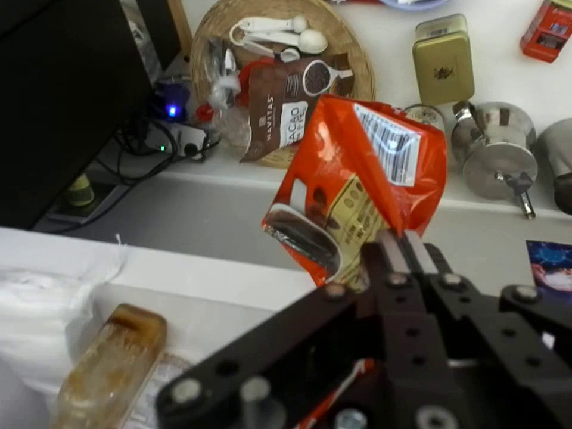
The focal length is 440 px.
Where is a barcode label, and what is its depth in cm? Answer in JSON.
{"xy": [395, 140], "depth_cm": 17.6}
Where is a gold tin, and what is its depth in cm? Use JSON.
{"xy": [443, 43], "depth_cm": 53.9}
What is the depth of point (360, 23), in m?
0.627
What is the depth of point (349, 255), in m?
0.182
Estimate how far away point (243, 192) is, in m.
0.738
